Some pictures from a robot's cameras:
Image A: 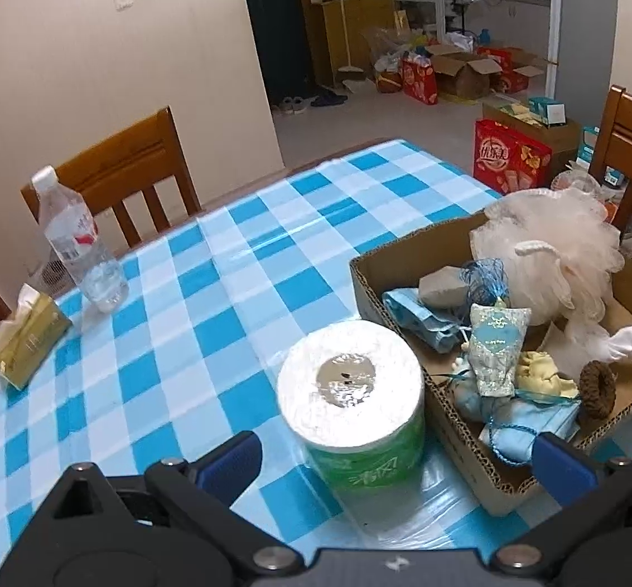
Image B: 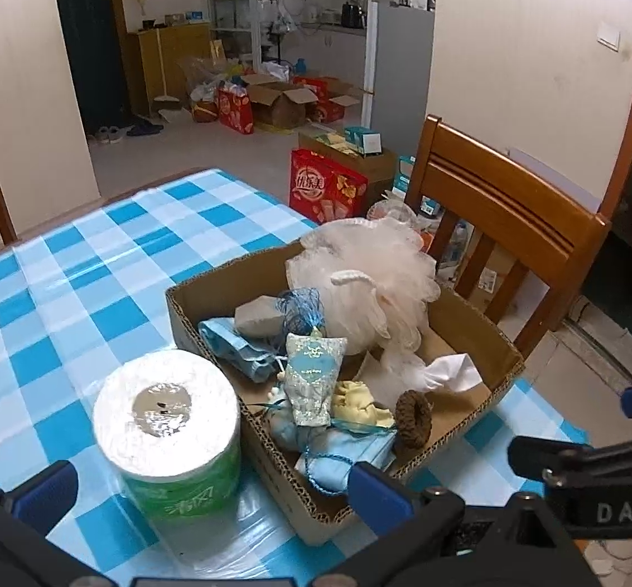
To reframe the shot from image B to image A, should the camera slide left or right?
left

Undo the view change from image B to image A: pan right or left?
right

